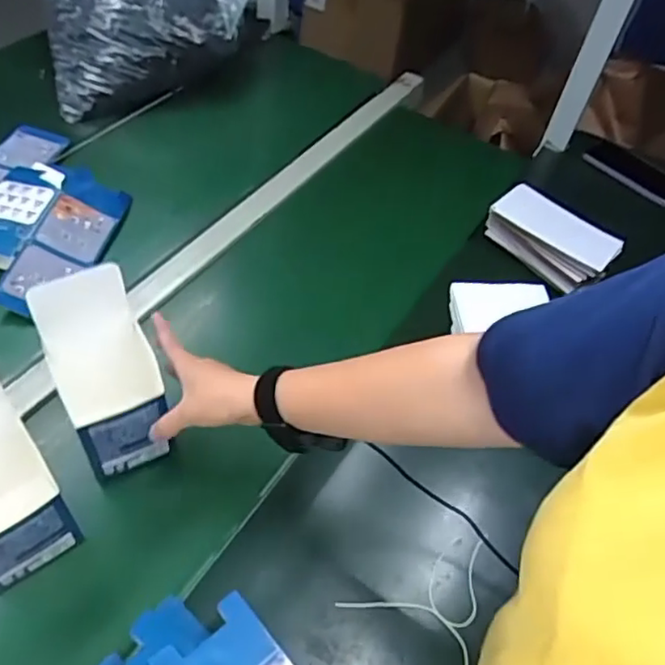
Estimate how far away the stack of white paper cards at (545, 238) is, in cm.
85.0
